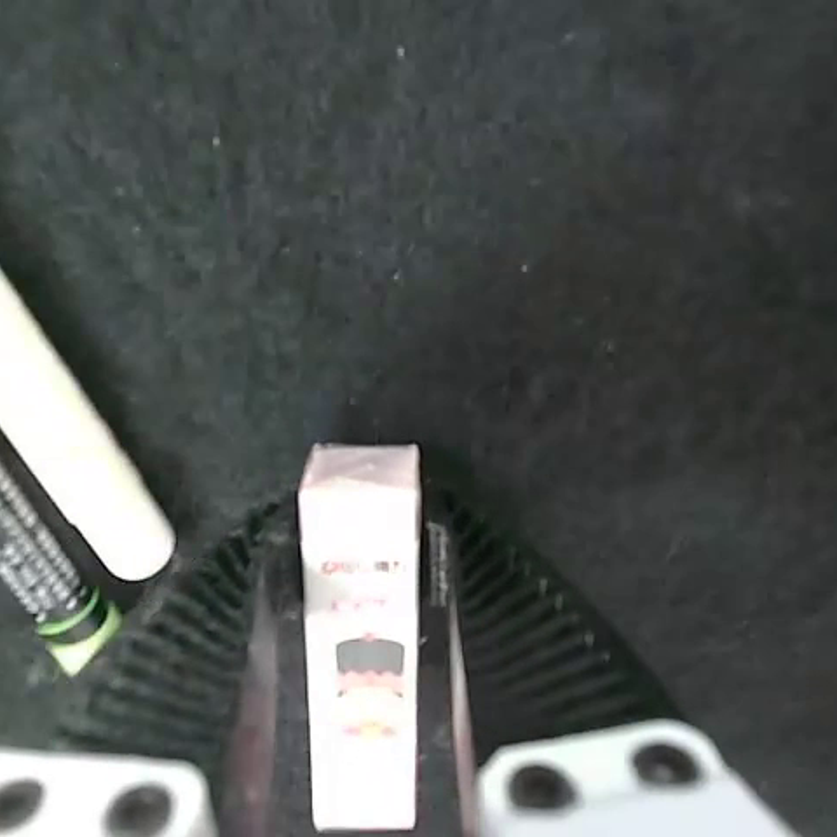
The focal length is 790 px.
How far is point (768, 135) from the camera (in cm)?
9.8
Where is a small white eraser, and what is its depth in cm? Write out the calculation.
Position in the image: (358, 492)
Endpoints: (306, 637), (417, 637)
Apparent size = 417 - 306 = 111 px
Real size ~ 1.7 cm
Depth = focal length * real size / apparent size = 790 * 1.7 / 111 = 12.1 cm
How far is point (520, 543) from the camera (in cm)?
11.1
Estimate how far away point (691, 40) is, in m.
0.09
